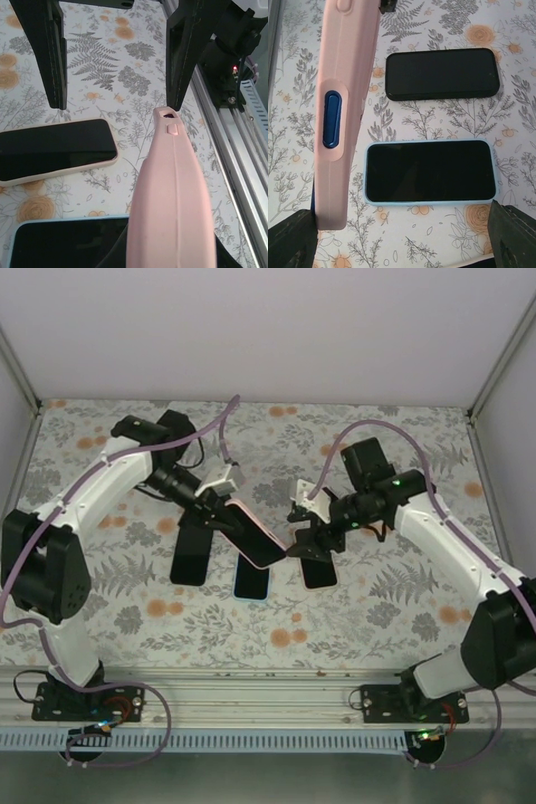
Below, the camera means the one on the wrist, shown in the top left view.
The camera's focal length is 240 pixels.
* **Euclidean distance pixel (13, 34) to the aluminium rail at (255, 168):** 18.9in
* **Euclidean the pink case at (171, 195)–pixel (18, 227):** 10.0in
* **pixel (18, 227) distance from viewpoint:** 10.7in
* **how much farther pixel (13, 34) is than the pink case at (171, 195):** 14.7in
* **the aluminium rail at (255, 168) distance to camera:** 15.3in
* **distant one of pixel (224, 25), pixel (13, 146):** Pixel (224, 25)
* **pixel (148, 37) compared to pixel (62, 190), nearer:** Pixel (62, 190)
